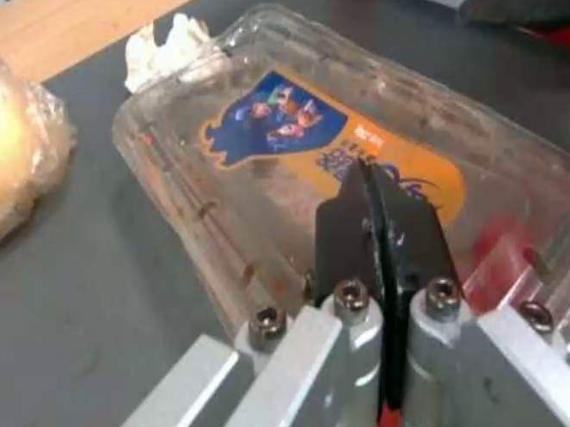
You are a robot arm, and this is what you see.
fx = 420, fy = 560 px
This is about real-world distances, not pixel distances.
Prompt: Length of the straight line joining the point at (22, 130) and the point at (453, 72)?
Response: roughly 231 millimetres

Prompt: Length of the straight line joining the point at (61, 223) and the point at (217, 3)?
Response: roughly 214 millimetres

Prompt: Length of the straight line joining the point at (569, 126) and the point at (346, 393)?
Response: roughly 164 millimetres

